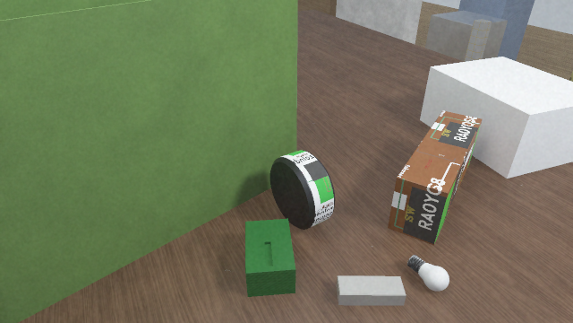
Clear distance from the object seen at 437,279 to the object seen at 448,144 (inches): 1.5
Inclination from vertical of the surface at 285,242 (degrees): 90
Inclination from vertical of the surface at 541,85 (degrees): 90
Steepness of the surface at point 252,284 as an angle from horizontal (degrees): 90
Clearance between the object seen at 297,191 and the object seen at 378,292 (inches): 2.5
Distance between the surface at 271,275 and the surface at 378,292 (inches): 3.8
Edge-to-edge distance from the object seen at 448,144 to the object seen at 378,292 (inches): 2.9
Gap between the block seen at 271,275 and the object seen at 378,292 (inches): 1.6
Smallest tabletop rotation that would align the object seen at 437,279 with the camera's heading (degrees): 36
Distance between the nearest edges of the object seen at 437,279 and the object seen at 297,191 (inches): 3.5
